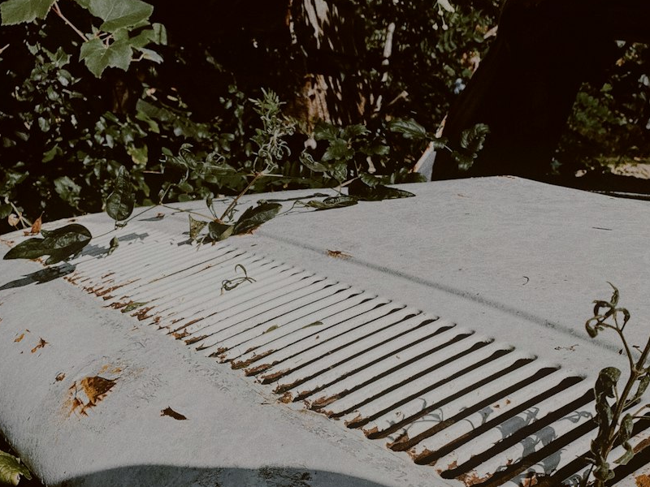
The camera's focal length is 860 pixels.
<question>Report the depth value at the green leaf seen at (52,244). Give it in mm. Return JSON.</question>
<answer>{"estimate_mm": 1056}</answer>
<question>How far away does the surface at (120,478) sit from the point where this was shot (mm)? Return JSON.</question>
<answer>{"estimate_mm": 638}</answer>
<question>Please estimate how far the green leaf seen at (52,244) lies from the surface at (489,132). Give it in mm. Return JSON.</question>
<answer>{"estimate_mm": 736}</answer>
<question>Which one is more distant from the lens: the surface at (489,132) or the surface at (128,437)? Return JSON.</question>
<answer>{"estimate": "surface at (489,132)"}</answer>
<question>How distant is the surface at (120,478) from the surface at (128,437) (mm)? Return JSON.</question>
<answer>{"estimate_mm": 36}</answer>
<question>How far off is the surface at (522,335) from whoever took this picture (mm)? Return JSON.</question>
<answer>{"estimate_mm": 717}</answer>
